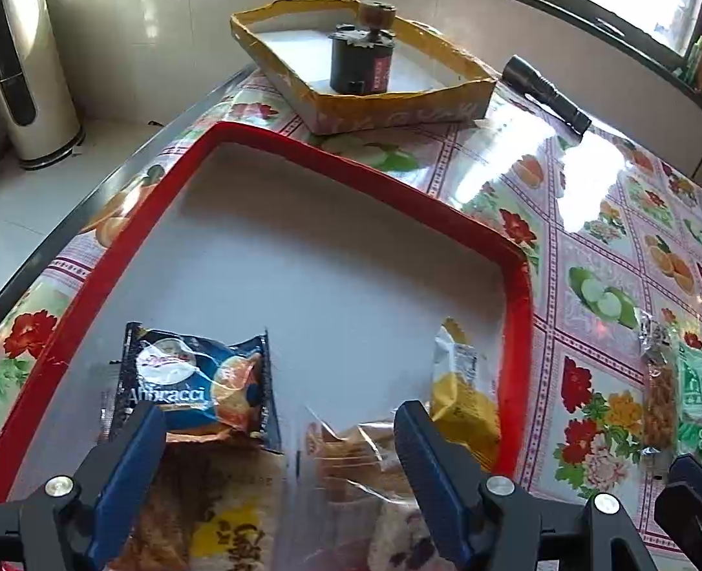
Give me the range from the camera to the spot at x=16, y=129. Tell me briefly. It's about 119.2 cm away.
So how far away from us is the spot at x=324, y=360 in this picture? Tell me briefly. Roughly 18.3 cm from the viewpoint.
Which is the more distant of the spot at x=446, y=195 and the spot at x=255, y=134? Tell me briefly. Probably the spot at x=446, y=195.
